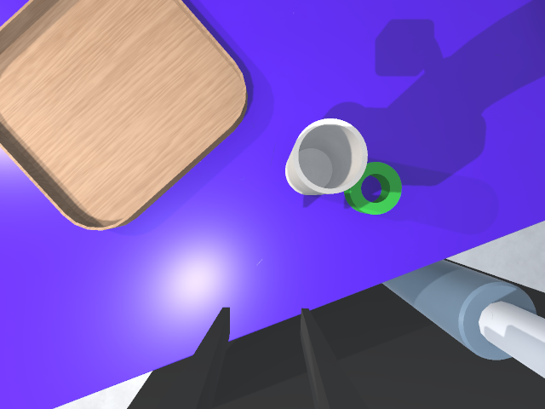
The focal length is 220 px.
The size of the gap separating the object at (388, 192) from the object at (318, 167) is 0.6in.
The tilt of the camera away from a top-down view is 2°.
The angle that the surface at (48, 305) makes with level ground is 0°.
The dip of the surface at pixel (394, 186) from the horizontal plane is 1°.
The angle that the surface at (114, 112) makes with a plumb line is 90°.
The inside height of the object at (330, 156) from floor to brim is 3.2in.
